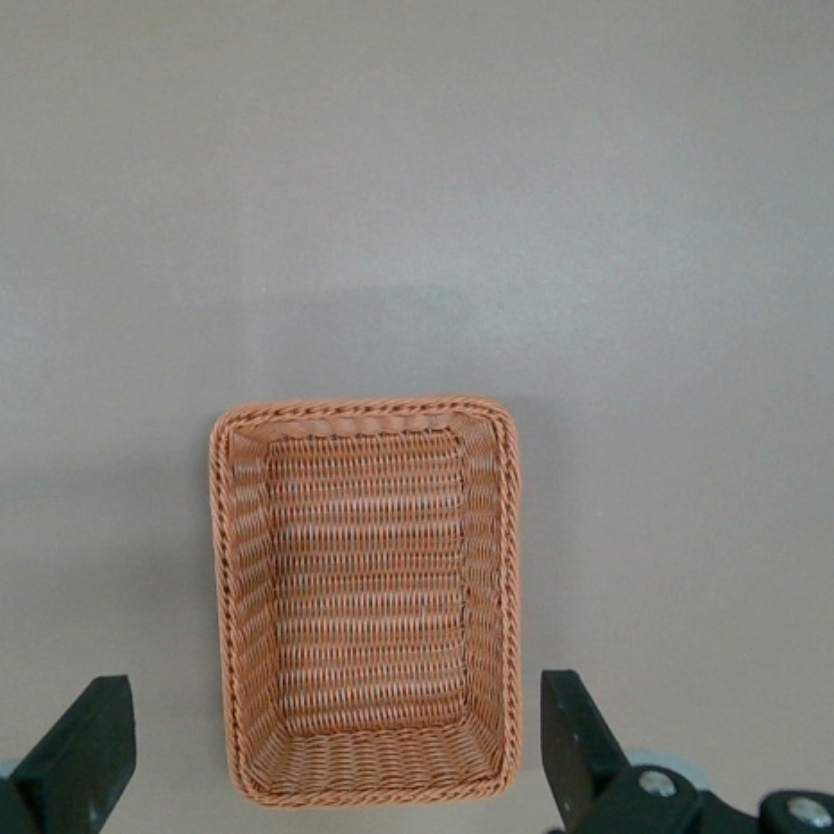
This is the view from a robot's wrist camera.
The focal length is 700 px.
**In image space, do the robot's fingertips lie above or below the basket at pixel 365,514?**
In the shot, the robot's fingertips are below the basket at pixel 365,514.

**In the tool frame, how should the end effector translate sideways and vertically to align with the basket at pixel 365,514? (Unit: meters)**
Move 0.001 meters to the left and 0.062 meters down.

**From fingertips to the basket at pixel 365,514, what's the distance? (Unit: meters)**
I estimate 0.437 meters.

